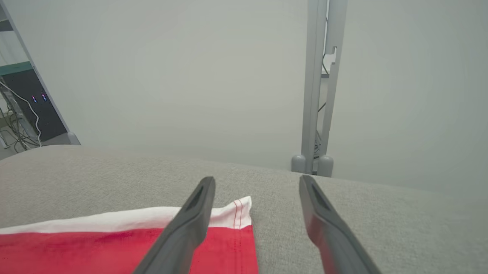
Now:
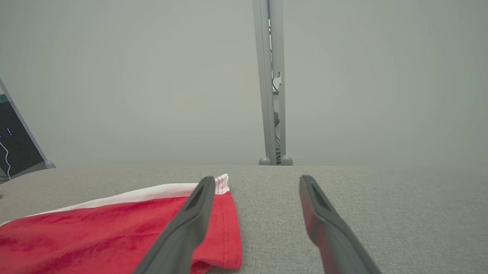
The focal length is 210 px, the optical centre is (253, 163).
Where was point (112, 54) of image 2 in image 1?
[133, 16]
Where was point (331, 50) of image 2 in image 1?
[414, 20]
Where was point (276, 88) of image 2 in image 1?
[327, 70]
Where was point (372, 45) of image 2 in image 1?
[476, 17]
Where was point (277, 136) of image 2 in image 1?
[318, 130]
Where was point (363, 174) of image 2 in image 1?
[464, 217]
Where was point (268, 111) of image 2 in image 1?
[311, 98]
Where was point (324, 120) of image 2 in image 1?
[385, 117]
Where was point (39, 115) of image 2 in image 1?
[61, 84]
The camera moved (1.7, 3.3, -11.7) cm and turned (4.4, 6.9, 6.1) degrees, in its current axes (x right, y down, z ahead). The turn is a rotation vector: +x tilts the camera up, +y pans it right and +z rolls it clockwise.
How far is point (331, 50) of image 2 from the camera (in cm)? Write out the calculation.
Same point in image 1: (414, 20)
Lens distortion: too large to triangulate
Depth ≈ 53.8 cm
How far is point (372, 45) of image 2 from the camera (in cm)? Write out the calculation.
Same point in image 1: (476, 17)
Lens distortion: too large to triangulate
Depth ≈ 51.4 cm
